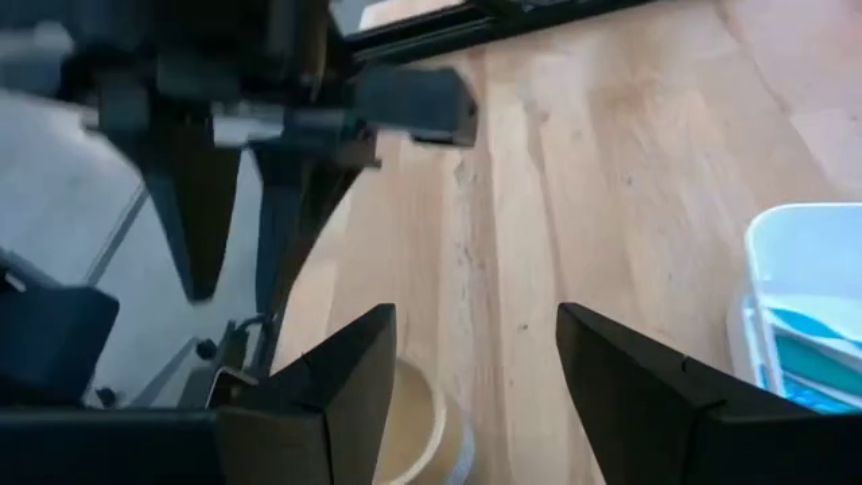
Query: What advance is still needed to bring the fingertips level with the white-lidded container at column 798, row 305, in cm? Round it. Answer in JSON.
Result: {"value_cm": 13}
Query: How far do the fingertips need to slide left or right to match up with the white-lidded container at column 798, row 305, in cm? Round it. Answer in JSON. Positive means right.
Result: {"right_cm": 21}
